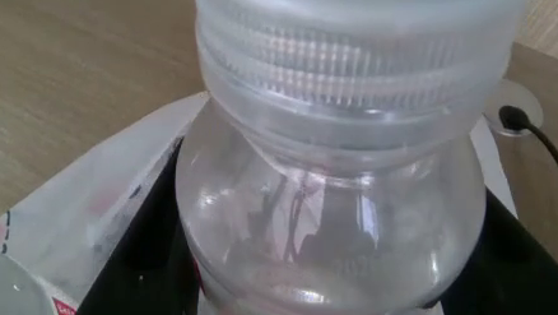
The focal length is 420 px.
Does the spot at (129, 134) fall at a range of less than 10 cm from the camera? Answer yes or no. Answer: no
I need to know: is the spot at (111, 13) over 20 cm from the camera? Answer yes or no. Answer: yes
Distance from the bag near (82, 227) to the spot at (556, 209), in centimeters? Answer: Just about 31 cm.
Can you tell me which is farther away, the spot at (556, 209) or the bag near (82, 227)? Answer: Looks like the spot at (556, 209).
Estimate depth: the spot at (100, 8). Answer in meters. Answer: Close to 0.35 m.
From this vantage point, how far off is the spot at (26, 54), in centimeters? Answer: Somewhere near 32 cm.
